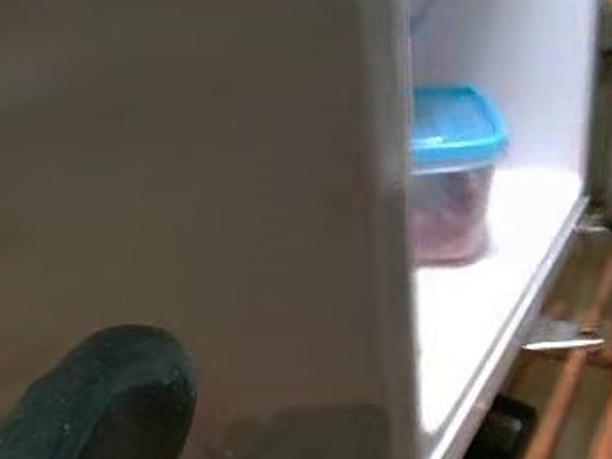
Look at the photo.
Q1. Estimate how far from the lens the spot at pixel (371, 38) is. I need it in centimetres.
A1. Approximately 19.0cm

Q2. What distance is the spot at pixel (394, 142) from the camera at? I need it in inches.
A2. Approximately 8.1in

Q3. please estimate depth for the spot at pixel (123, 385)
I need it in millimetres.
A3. Approximately 79mm

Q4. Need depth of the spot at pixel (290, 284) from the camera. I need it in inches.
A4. Approximately 9.0in

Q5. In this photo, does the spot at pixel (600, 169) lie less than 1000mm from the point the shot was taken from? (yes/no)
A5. Yes

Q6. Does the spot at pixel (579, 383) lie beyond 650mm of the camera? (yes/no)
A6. No

